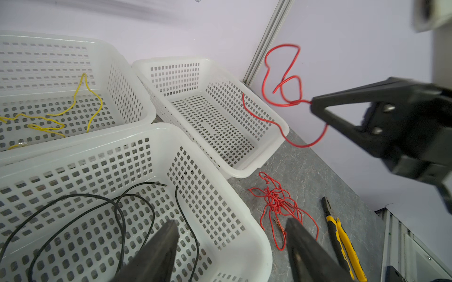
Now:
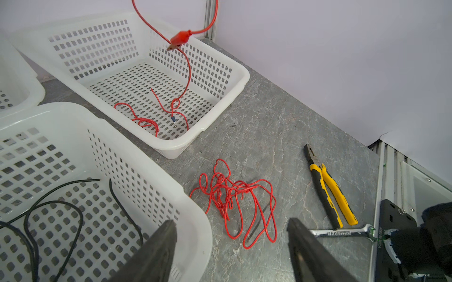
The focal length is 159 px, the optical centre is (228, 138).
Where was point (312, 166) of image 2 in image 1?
[329, 218]
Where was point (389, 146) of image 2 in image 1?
[394, 216]
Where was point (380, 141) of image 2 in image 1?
[386, 209]
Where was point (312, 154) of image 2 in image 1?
[329, 206]
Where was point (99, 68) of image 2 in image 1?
[170, 93]
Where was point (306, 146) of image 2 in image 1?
[324, 198]
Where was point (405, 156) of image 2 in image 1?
[408, 230]
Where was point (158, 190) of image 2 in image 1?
[230, 207]
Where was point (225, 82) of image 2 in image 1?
[266, 128]
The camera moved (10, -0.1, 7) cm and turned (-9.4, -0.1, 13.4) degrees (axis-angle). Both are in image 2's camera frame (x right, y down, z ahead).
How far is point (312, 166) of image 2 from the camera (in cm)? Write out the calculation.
In image 1: (329, 218)
Lens distortion: small, but non-square pixels can throw off triangulation
Depth by eye: about 36.0 cm
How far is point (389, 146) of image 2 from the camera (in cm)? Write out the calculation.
In image 1: (394, 216)
Lens distortion: small, but non-square pixels can throw off triangulation
Depth by eye: about 49.7 cm
